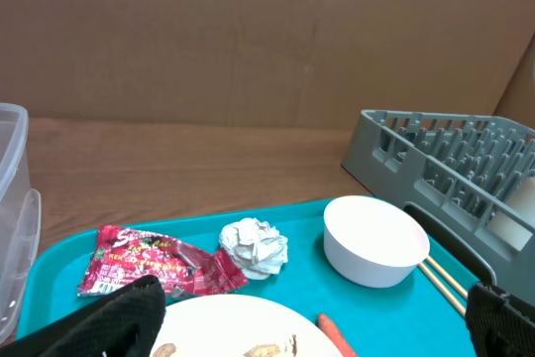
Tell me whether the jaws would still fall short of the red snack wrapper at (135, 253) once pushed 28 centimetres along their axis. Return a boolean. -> False
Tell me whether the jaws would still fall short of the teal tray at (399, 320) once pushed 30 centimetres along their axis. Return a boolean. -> False
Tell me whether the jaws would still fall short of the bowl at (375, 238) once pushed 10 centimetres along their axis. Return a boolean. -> True
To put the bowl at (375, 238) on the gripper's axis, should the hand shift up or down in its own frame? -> For pointing at the bowl at (375, 238), the required vertical shift in the gripper's frame is down.
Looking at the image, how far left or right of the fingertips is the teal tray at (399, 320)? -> Should be 82 millimetres to the right.
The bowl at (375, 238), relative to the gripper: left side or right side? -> Right, judging by the image.
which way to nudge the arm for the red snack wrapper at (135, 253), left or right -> Should be left.
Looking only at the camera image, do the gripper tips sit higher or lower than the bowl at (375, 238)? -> The gripper tips are lower in the camera image.
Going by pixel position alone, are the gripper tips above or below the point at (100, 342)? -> In the picture, the gripper tips are above the point at (100, 342).
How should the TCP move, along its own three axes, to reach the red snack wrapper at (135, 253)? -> Go 158 millimetres to the left, 109 millimetres down and 152 millimetres forward.
